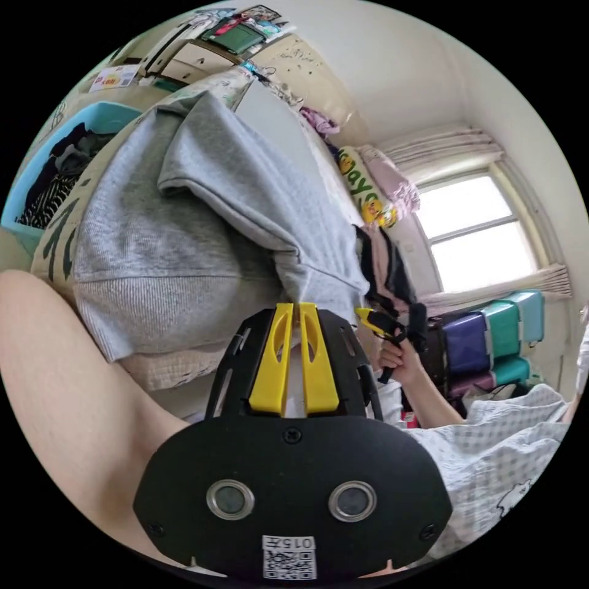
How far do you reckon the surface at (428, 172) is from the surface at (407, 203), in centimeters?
100.4 cm
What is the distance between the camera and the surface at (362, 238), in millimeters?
833 mm
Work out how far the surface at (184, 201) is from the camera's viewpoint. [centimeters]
15.9 cm
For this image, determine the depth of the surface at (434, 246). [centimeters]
187.7 cm
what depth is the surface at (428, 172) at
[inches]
61.2 in
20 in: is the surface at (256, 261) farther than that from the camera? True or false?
False
